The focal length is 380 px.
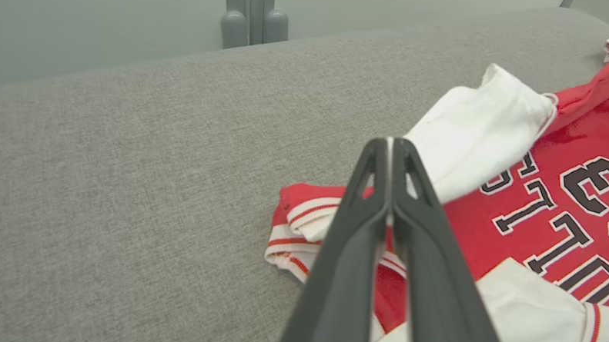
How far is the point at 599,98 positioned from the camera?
304 mm

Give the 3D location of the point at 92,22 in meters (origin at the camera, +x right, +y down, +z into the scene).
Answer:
(-0.295, -0.210, 0.563)

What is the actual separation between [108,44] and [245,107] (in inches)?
15.99

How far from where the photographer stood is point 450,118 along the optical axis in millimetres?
161

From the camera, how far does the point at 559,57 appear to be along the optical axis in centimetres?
40.7

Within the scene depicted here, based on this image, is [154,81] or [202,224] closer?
[202,224]

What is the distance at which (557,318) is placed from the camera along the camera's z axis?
191mm

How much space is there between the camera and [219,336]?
196mm

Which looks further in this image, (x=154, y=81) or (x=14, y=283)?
(x=154, y=81)

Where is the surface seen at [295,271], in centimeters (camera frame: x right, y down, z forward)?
(-0.4, 5.3, 21.2)

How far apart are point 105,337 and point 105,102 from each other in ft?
0.561

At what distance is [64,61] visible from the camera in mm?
589

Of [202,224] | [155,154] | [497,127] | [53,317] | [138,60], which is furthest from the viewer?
[138,60]

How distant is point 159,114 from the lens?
0.949ft

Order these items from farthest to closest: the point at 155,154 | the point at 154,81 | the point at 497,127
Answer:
1. the point at 154,81
2. the point at 155,154
3. the point at 497,127

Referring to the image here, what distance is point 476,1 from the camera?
2.713ft

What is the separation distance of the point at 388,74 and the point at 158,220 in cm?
22.8

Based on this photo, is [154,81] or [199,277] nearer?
[199,277]

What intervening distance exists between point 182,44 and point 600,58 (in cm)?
63.0

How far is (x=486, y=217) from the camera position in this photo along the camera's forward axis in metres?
0.242

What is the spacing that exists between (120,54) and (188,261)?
505mm

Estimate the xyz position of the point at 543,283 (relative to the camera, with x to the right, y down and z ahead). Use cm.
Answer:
(13.8, 6.7, 20.2)

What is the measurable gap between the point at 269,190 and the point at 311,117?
0.075 meters
